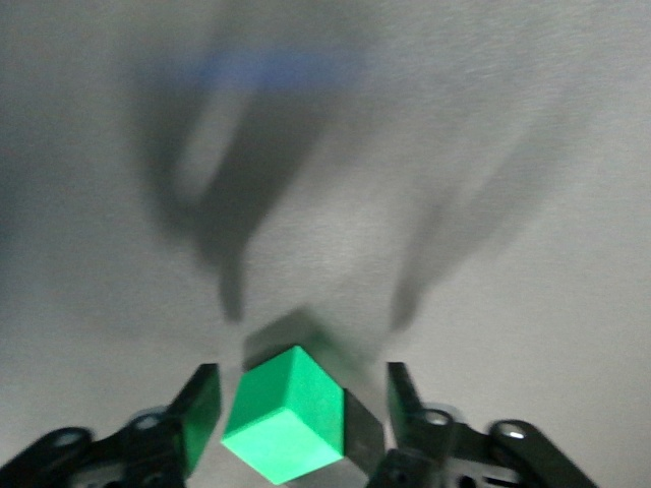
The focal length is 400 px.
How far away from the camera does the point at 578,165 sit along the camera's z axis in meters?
0.133

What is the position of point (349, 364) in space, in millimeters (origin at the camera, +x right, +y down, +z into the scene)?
(10, 54, 183)

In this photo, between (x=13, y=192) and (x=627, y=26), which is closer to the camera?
(x=627, y=26)

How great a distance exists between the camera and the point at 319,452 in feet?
0.507

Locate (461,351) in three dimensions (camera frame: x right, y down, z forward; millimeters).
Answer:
(59, 46, 175)

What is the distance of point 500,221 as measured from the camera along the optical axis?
0.144 meters

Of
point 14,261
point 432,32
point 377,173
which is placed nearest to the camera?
point 432,32

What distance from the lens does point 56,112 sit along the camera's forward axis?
0.442ft

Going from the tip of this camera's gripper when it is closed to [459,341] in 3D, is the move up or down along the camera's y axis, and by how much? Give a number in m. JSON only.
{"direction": "up", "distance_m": 0.022}

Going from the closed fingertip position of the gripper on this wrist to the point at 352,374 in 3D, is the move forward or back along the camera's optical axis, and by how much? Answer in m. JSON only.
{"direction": "forward", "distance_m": 0.021}

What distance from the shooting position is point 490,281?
15.7 centimetres

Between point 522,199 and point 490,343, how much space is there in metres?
0.067

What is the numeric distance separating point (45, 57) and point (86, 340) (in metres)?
0.123

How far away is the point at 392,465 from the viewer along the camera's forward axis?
0.087 m

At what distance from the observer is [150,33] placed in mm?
121

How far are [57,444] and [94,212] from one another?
85 mm

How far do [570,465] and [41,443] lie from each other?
13.3 centimetres

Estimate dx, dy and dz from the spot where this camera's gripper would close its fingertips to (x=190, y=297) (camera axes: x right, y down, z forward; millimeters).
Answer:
(-49, -41, 5)

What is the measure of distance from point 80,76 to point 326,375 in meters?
0.150

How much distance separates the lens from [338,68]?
123mm

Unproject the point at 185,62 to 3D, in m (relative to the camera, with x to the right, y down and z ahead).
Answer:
(-0.046, -0.059, 0.125)

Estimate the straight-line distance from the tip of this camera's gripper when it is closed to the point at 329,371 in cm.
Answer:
2.5

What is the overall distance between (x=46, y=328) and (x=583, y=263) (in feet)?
0.772

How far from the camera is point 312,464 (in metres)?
0.157

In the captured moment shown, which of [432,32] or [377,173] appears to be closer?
[432,32]

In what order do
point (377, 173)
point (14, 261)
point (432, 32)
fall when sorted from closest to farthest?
point (432, 32) → point (377, 173) → point (14, 261)

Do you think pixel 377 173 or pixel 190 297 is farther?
pixel 190 297
